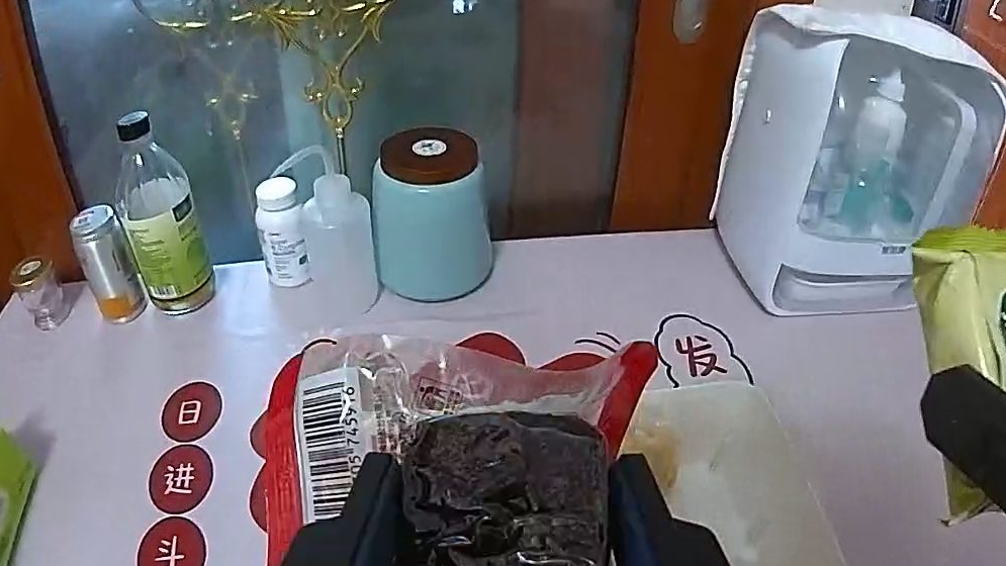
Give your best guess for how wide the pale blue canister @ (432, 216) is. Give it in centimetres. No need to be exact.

10 centimetres

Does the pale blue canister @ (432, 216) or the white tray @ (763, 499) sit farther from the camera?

the pale blue canister

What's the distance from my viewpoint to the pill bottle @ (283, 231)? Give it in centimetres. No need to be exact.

54 centimetres

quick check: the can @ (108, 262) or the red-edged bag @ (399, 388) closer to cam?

the red-edged bag

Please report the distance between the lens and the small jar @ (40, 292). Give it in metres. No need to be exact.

0.51 metres

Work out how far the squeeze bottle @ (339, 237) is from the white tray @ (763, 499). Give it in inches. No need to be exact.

15 inches

